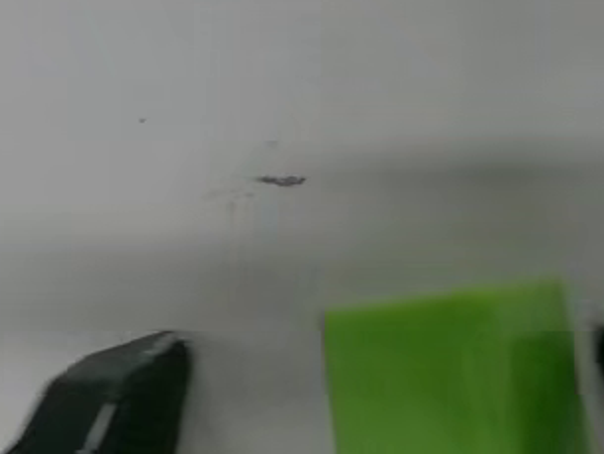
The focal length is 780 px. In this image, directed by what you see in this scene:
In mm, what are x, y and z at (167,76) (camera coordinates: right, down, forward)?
(-18, -20, 105)

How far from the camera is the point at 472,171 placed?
4.01 inches

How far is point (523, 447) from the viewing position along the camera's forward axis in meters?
0.084

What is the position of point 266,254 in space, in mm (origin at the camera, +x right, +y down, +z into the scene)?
(-5, 4, 102)

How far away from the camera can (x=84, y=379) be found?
0.088 meters

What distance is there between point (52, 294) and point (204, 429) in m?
0.027

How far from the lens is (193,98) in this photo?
0.105 meters

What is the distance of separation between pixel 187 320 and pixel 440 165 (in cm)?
3.9

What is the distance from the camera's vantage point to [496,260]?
0.327 feet

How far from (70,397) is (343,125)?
0.048 metres

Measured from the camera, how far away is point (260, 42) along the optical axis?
106mm

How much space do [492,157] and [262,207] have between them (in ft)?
0.101

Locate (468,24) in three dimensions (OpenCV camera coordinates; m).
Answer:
(0.022, -0.027, 0.105)

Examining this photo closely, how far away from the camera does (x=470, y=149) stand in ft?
0.336

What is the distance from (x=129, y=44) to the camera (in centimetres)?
10.6

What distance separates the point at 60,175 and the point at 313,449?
0.160ft

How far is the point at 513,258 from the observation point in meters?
0.100
